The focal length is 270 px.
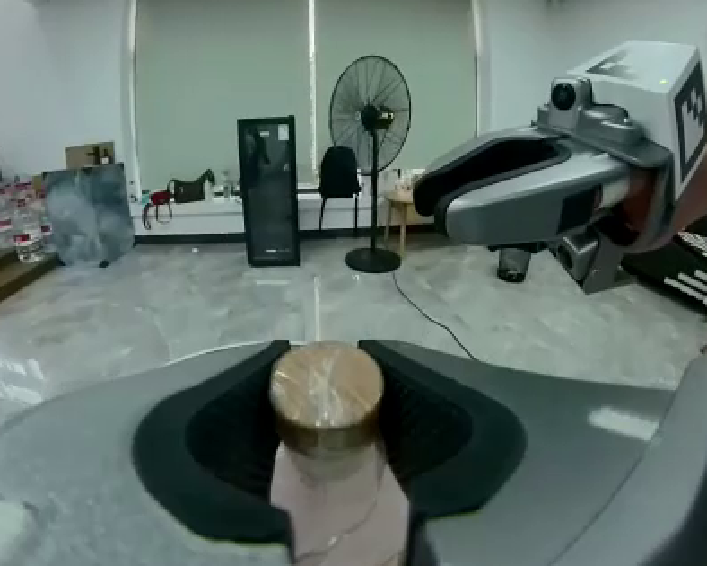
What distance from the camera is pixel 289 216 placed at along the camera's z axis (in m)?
1.78

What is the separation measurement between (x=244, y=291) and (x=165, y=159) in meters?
1.62

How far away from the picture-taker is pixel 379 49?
1.90 meters

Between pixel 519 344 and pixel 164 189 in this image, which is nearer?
pixel 519 344

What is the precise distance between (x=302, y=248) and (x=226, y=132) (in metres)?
1.27

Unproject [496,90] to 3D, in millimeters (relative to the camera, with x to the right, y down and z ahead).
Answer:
(1510, -1808, 2138)

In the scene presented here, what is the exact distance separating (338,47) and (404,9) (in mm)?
810

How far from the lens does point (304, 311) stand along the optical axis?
1.47 metres

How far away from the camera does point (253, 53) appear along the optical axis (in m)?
1.69

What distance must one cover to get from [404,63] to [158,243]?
9.625 ft

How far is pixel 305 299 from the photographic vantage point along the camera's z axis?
158.0cm

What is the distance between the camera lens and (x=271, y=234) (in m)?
1.81

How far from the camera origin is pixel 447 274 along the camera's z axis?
6.220ft

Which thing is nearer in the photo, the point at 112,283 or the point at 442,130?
the point at 112,283

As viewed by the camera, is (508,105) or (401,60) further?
(508,105)

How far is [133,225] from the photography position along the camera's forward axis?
2006mm

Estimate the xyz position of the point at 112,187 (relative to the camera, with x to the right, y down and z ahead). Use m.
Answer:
(-1.987, -0.678, 1.618)
